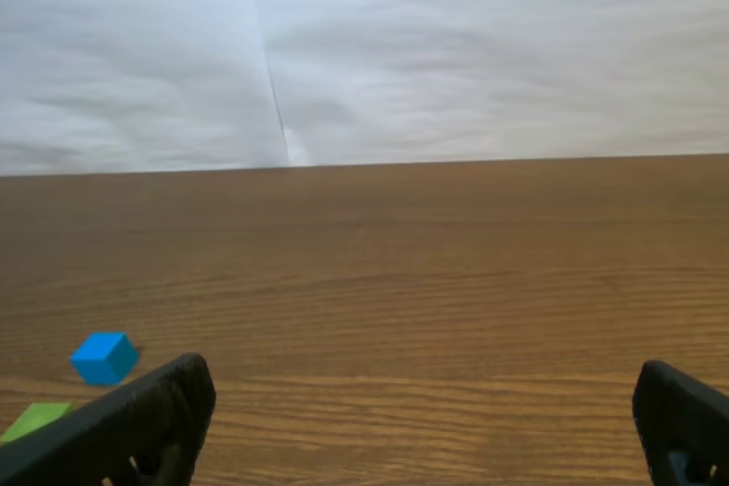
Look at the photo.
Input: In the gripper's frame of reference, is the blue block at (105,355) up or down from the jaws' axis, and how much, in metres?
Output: The gripper should go 0.141 metres down.
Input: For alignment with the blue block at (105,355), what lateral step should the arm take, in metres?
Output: Something like 0.226 metres to the left.
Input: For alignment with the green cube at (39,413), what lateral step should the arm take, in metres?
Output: Something like 0.234 metres to the left.
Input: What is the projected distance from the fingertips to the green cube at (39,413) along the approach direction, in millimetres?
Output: 110 millimetres or so.
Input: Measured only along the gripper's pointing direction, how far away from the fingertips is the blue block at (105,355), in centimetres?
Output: Estimated 16.0 centimetres.
